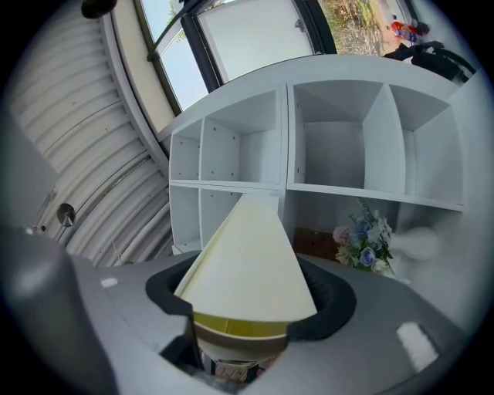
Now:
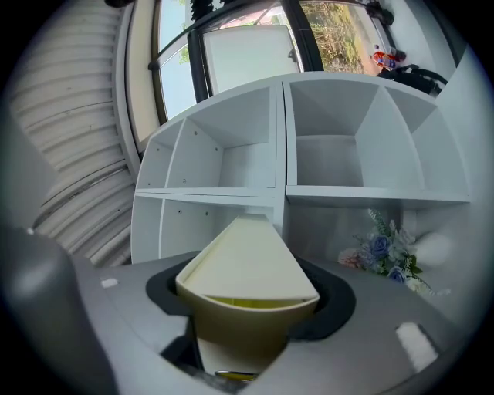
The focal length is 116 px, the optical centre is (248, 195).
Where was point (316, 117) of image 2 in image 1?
[323, 109]
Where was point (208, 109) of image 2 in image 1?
[224, 109]
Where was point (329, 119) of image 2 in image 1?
[335, 110]
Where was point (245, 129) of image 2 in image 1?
[258, 121]
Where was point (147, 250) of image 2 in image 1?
[185, 226]
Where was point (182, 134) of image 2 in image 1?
[204, 134]
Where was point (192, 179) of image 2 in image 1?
[218, 169]
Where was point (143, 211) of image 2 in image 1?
[180, 198]
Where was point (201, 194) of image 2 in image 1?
[230, 185]
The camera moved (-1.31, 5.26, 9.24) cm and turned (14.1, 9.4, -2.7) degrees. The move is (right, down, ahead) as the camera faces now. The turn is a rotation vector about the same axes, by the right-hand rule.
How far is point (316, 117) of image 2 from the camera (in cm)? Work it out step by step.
Match in image 1: (323, 109)
Lens distortion: too large to triangulate
Estimated depth ≈ 28.5 cm
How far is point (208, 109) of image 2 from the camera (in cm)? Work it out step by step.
Match in image 1: (224, 109)
Lens distortion: too large to triangulate
Estimated depth ≈ 29.4 cm
